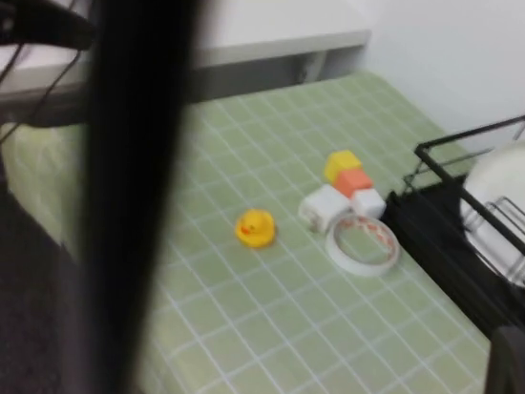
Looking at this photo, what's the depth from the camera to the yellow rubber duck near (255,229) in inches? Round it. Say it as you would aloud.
twenty-six inches
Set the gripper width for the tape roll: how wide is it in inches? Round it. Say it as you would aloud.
four inches
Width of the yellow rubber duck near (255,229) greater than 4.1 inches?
no
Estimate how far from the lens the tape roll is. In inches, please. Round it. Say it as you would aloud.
twenty-nine inches
